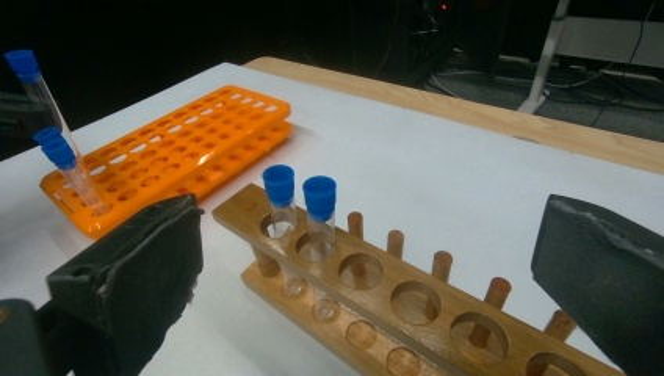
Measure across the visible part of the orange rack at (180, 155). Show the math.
Real size: about 23.9 cm
Opposite edges: (66, 214), (287, 106)
Size in the image = sqrt((287 - 66)^2 + (214 - 106)^2) = 246 px
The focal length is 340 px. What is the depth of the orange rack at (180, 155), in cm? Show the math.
Depth = focal length * real size / size in the image = 340 * 23.9 / 246 = 33.0 cm
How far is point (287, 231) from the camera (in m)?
0.196
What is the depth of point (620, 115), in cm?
148.5
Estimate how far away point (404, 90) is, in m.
0.549
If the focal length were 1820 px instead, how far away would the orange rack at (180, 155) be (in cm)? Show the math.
Depth = focal length * real size / size in the image = 1820 * 23.9 / 246 = 176.8 cm
